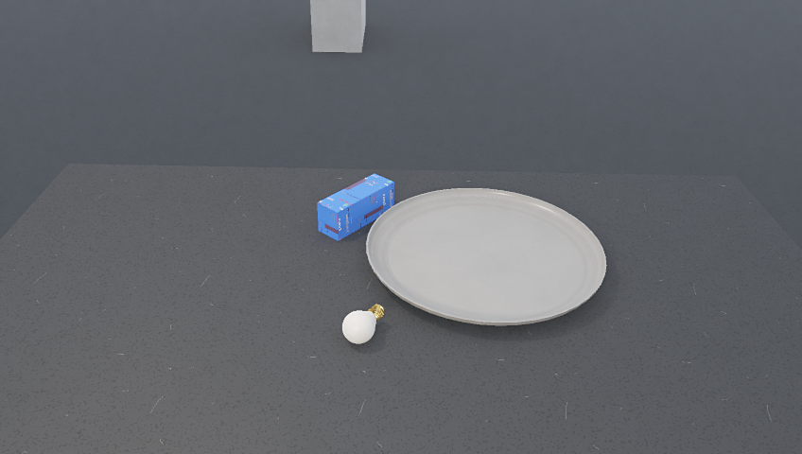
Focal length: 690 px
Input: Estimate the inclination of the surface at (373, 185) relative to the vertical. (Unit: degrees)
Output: 89
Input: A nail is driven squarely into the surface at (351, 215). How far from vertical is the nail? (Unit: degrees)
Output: 90
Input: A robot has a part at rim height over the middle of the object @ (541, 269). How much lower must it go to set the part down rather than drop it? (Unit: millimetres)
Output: 15
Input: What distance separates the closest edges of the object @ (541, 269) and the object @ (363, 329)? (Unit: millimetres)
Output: 27
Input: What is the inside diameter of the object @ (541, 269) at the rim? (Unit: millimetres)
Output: 259
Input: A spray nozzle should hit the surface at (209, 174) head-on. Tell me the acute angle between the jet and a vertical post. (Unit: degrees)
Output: 0
